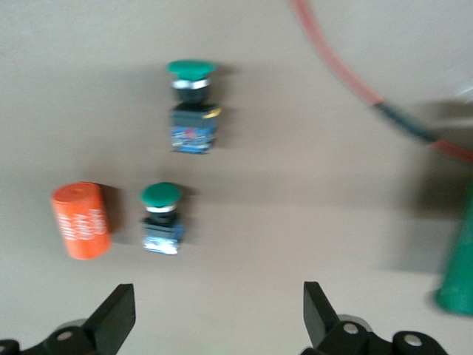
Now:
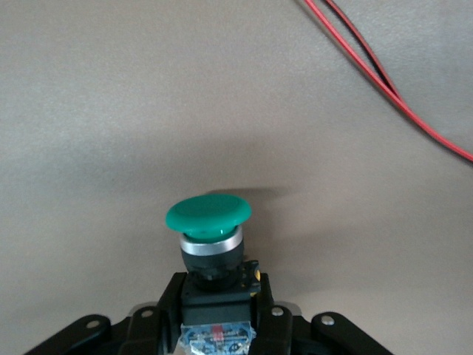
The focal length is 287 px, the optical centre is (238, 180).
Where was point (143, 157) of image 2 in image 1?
[160, 27]
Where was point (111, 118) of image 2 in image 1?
out of view
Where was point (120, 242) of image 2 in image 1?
[138, 80]
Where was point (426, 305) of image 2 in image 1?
[305, 156]
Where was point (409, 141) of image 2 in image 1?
[312, 51]
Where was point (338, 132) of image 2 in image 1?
[274, 37]
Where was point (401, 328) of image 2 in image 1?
[289, 167]
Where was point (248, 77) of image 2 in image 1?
out of view
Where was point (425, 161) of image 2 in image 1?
[319, 66]
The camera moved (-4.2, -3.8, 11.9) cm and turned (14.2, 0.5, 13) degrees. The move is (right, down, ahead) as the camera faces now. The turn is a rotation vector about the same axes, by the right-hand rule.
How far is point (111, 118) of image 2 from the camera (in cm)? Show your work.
Match in image 1: out of view, so can't triangulate
Depth by eye: about 14.3 cm
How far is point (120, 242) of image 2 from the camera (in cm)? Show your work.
Match in image 1: (138, 80)
Lens distortion: small
With the camera's turn undone = (138, 80) rotated by (-14.2, -0.5, -13) degrees = (128, 178)
Shift in y = 178 - 242 = -64 px
Pixels from centre = 178 - 180 = -2 px
Depth = (focal length * move down - pixels from centre * move ahead) / shift = (287 * (-3.8) - (-2) * 11.9) / (-64) = (-1090.6 - (-23.8)) / (-64) = -1066.8 / (-64) = 16.7 cm
